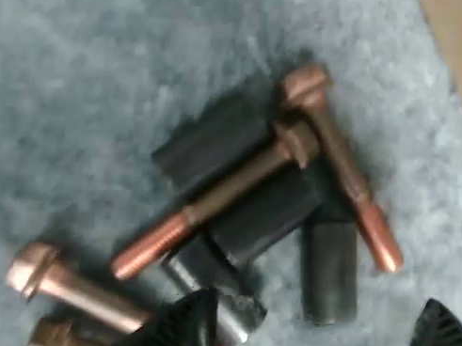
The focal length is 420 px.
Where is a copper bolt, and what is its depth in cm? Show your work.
Location: (305, 86)
Endpoints: (298, 68), (378, 266)
Size in the image = sqrt((378 - 298)**2 + (266 - 68)**2) = 214 px
Actual size ~ 7.0 cm
Depth = focal length * actual size / size in the image = 420 * 7.0 / 214 = 13.7 cm
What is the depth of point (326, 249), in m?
0.130
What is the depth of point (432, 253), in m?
0.151
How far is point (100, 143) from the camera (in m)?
0.133
